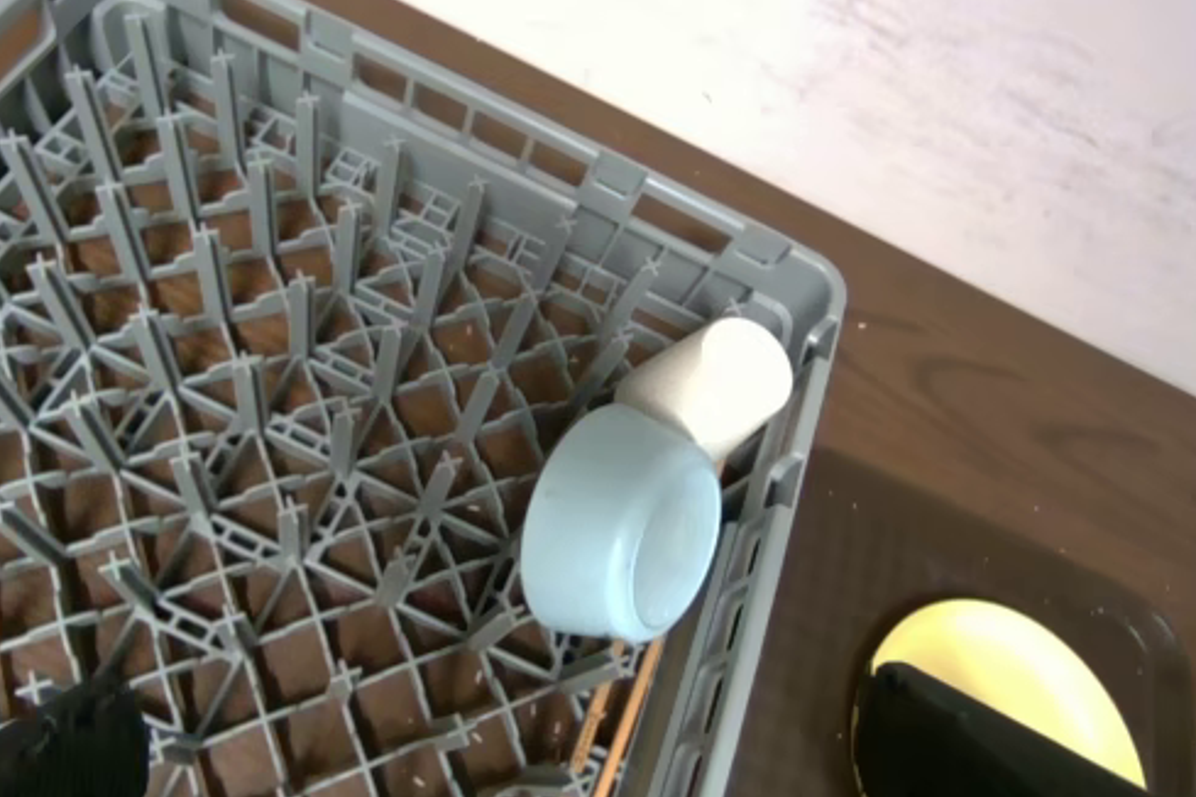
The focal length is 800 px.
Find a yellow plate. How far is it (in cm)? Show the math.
Location: (972, 641)
Edge pixels: (900, 621), (1121, 718)
Apparent size = √((1121 − 900)² + (718 − 621)²) = 241 px
Real size ≈ 14.5 cm
Depth = focal length × real size ÷ apparent size = 800 × 14.5 ÷ 241 = 48.1 cm
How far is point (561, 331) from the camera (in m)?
0.515
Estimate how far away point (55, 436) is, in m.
0.423
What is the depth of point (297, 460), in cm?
44.7
